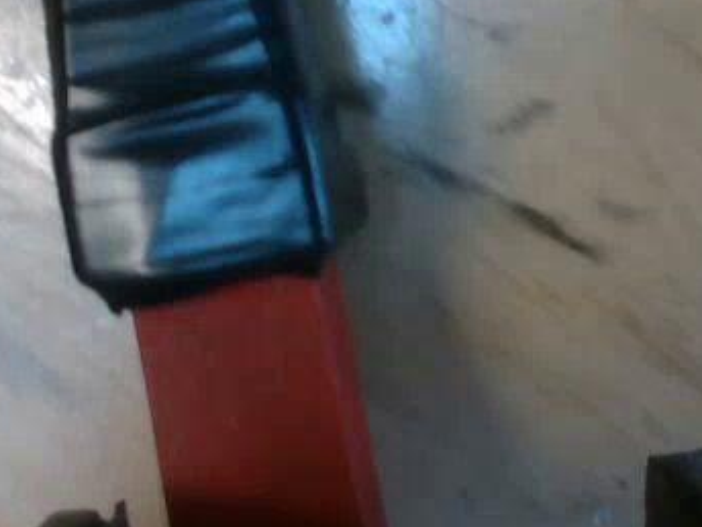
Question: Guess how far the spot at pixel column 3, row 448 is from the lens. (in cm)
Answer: approximately 15.2 cm

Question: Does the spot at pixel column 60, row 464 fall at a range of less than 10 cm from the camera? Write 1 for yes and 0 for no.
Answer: 0

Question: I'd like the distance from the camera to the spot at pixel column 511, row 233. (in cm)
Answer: approximately 14.0 cm

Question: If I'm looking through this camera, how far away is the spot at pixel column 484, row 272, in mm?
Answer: approximately 141 mm

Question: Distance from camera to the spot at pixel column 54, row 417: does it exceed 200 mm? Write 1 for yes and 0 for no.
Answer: 0

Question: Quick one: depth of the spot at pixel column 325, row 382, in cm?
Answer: approximately 12.2 cm

